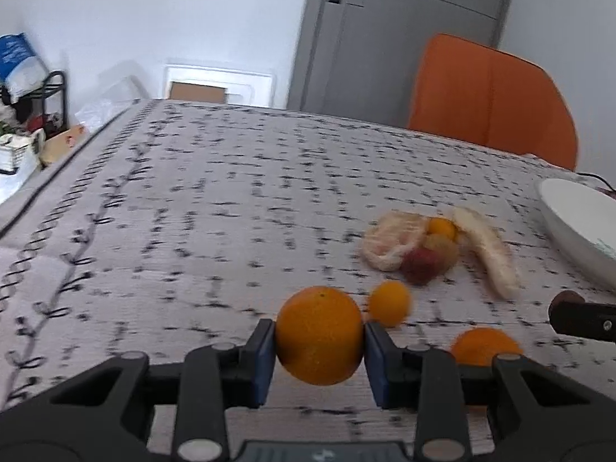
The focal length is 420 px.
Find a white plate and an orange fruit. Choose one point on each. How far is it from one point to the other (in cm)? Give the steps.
White plate: at (594, 229), depth ≈ 39.9 cm
Orange fruit: at (318, 322), depth ≈ 13.3 cm
Difference across the image ≈ 31.1 cm
Depth difference = 39.9 - 13.3 = 26.6 cm
Straight-line distance = sqrt(difference across the image^2 + depth difference^2) = sqrt(31.1^2 + 26.6^2) = 40.9 cm
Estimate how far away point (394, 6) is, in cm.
153.1
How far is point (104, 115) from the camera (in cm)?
140.3
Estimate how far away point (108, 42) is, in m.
1.459
